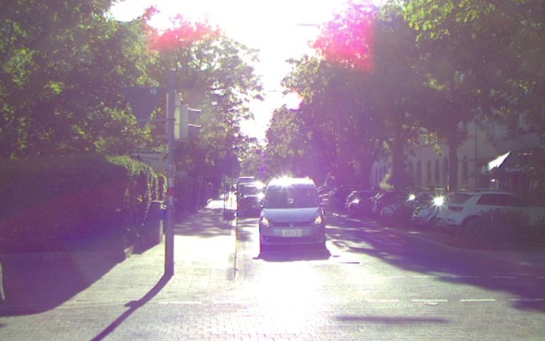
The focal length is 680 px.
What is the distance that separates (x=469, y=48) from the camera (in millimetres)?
19660

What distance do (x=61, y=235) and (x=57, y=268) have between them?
1238 mm

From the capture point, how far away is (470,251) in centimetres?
1750

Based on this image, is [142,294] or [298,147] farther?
[298,147]

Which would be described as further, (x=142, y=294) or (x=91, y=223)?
(x=91, y=223)

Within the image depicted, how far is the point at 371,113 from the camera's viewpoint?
35.7 meters

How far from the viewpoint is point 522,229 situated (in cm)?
1870

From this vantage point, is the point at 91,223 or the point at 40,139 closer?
the point at 91,223

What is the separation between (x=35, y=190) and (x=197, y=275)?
11.5 feet

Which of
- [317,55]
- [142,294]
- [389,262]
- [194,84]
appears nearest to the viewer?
[142,294]

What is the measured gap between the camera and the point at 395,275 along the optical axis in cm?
1181

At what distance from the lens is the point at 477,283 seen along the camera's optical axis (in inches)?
427

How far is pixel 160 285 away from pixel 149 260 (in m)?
2.62

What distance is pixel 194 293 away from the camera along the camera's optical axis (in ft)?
32.9

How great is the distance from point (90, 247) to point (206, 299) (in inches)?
181

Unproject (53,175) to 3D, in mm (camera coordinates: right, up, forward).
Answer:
(-4154, -86, 12746)

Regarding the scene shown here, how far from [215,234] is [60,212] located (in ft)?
25.6

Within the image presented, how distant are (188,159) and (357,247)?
129ft

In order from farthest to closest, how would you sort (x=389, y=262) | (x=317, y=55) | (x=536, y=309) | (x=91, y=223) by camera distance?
(x=317, y=55)
(x=389, y=262)
(x=91, y=223)
(x=536, y=309)

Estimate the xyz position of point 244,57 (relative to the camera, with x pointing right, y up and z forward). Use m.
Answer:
(-2.16, 8.25, 52.01)

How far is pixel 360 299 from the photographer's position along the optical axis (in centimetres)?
928

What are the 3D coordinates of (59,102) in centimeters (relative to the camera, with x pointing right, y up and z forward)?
(-570, 176, 1805)

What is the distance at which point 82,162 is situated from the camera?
43.1 ft
